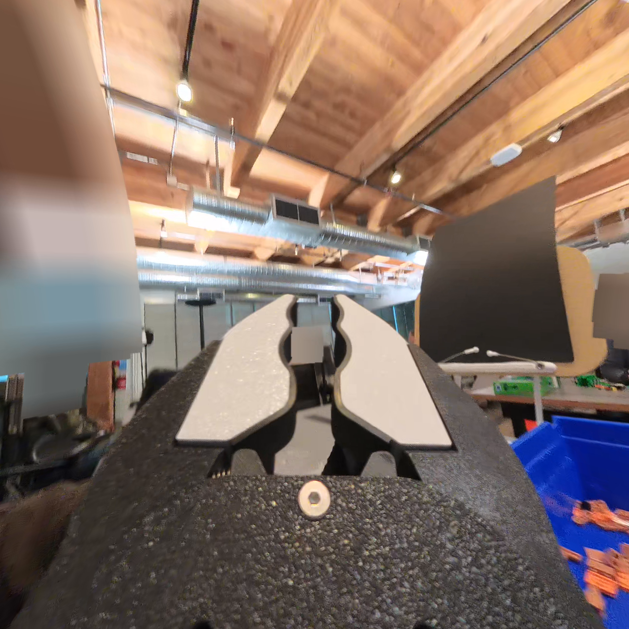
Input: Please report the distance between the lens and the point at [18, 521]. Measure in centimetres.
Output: 24.8
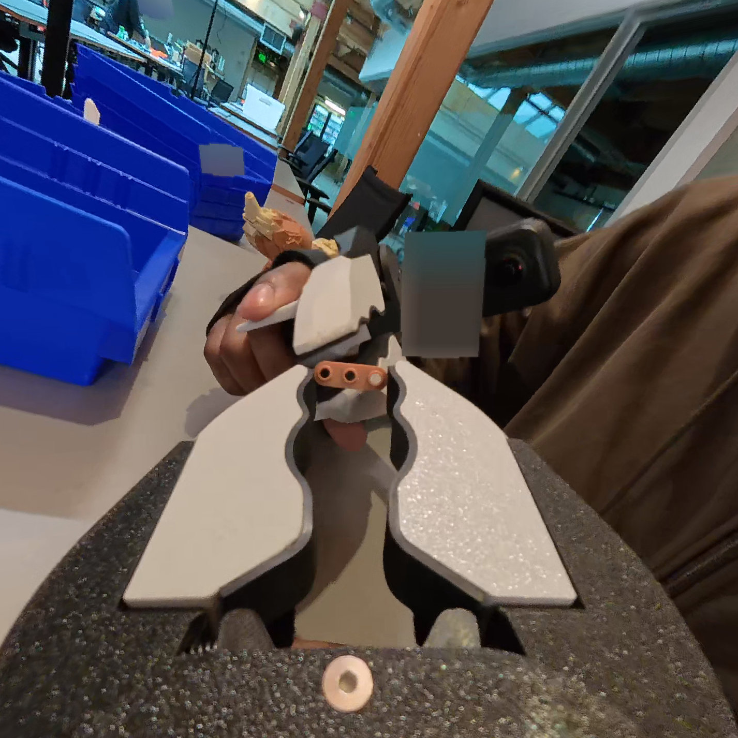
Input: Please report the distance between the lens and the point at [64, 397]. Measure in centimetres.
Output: 22.4
